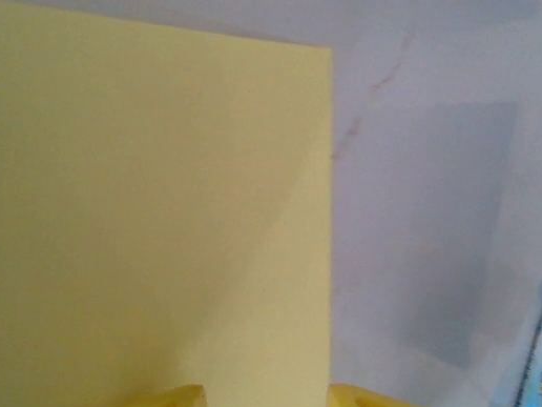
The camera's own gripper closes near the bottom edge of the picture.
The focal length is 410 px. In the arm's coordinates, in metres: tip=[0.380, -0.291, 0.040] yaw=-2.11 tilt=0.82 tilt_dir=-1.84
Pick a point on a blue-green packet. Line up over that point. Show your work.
Blue-green packet: at (536, 358)
Spot straight below the gripper: (213, 375)
Gap right in the picture: about 0.367 m
Gap up in the picture: about -0.140 m (measured parallel to the ground, though from here the point appears above the landing spot)
Picture right, in the arm's axes = (cos(yaw), sin(yaw)) = (cos(-2.11), sin(-2.11)) = (-0.513, -0.858)
Picture up, in the arm's axes = (-sin(yaw), cos(yaw)) = (0.858, -0.513)
Move = gap right * picture right + gap up * picture up = 0.367 * (-0.513, -0.858) + (-0.140) * (0.858, -0.513) = (-0.308, -0.243) m
New position = tip + move = (0.380, -0.291) + (-0.308, -0.243) = (0.072, -0.534) m
Length of the move = sqrt((-0.308)^2 + (-0.243)^2) = 0.392 m
Lined up before the move (within 0.02 m)? 0.392 >= 0.02, so no
